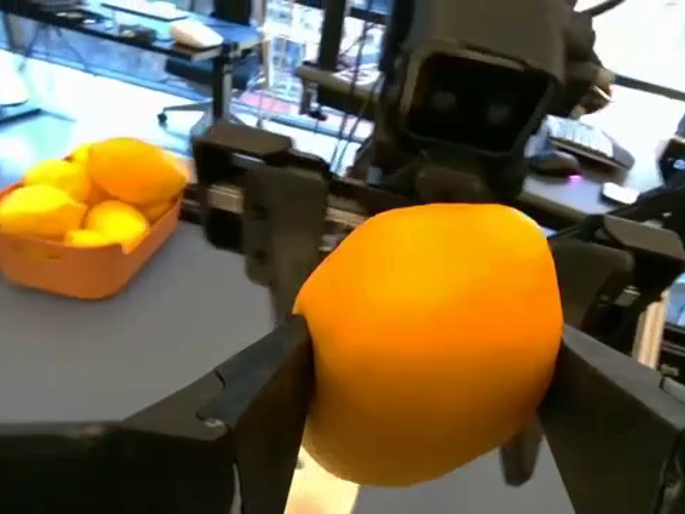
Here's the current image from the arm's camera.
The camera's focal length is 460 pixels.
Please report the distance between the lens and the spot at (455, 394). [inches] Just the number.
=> 3.2
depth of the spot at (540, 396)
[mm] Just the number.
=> 88
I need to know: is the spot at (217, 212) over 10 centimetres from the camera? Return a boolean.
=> True
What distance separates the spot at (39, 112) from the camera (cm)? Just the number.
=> 301.8
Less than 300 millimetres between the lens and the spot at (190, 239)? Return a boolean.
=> False
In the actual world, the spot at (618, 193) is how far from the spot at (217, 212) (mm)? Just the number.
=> 908
